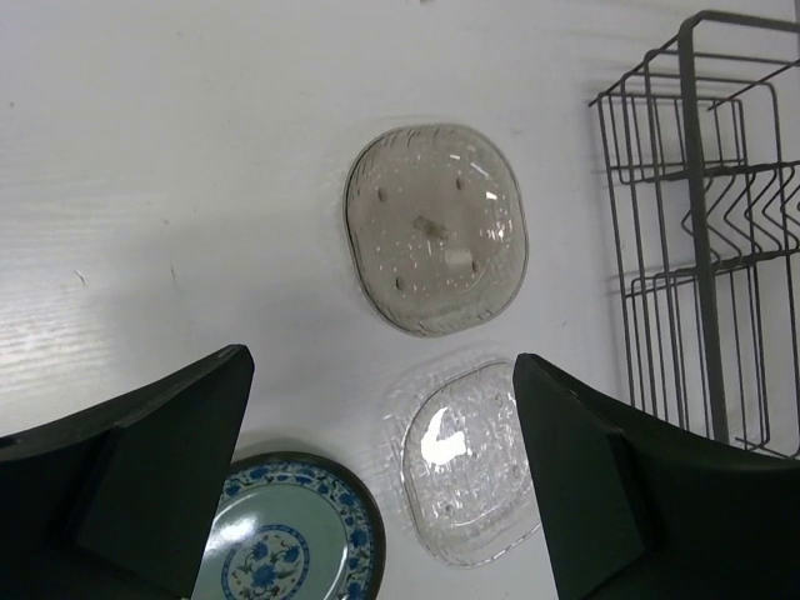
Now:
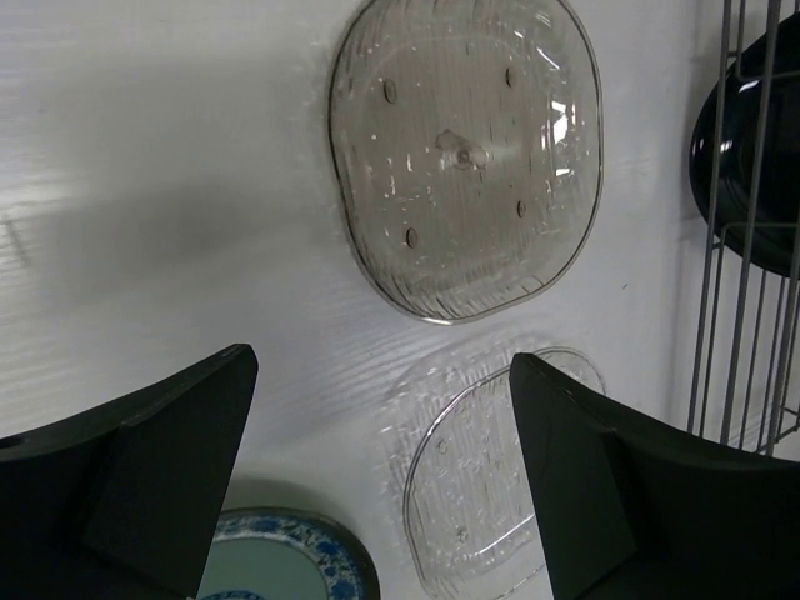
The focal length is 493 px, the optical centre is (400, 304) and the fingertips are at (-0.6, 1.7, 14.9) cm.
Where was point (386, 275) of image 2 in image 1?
[384, 306]
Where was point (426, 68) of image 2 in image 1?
[405, 180]
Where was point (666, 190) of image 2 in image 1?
[583, 258]
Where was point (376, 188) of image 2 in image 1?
[376, 252]
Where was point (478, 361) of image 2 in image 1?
[452, 372]
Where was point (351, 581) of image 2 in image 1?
[364, 530]
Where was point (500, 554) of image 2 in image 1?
[481, 529]
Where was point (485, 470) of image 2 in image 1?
[464, 457]
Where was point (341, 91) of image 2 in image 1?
[353, 196]
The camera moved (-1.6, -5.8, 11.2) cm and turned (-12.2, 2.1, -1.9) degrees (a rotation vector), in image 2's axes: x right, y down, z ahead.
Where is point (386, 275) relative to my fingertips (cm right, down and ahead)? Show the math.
In image 1: (384, 306)
Lens distortion: small
Corrected for the turn = (384, 306) rotated by (12.2, -2.1, 1.9) degrees = (367, 199)
Parallax in y = 199 - 275 = -76 px
Pixels from centre = 199 - 304 = -105 px
Depth = (focal length * move down - pixels from centre * move ahead) / parallax = (493 * (-5.8) - (-105) * 11.2) / (-76) = (-2859.4 - (-1176)) / (-76) = -1683.4 / (-76) = 22.2 cm
Right of the camera = (x - centre x) * depth / focal length = (386 - 400) * 22.2 / 493 = -0.6 cm
Down from the camera = (y - centre y) * depth / focal length = (275 - 304) * 22.2 / 493 = -1.3 cm
From the fingertips = (right, down, depth) - fingertips = (-0.6, -1.3, 22.2) - (-0.6, 1.7, 14.9) = (0.0, -3.0, 7.3) cm
Is that point where the fingertips would close? no
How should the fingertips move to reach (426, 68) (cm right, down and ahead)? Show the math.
In image 1: (405, 180)
Lens distortion: small
Corrected for the turn = (405, 180) rotated by (12.2, -2.1, 1.9) degrees = (393, 60)
Parallax in x = 393 - 426 = -33 px
Pixels from centre = 393 - 400 = -7 px
Depth = (focal length * move right - pixels from centre * move ahead) / parallax = (493 * (-1.6) - (-7) * 11.2) / (-33) = (-788.8 - (-78.4)) / (-33) = -710.4 / (-33) = 21.5 cm
Right of the camera = (x - centre x) * depth / focal length = (426 - 400) * 21.5 / 493 = 1.1 cm
Down from the camera = (y - centre y) * depth / focal length = (68 - 304) * 21.5 / 493 = -10.3 cm
From the fingertips = (right, down, depth) - fingertips = (1.1, -10.3, 21.5) - (-0.6, 1.7, 14.9) = (1.7, -12.0, 6.6) cm
Is that point where the fingertips would close? no
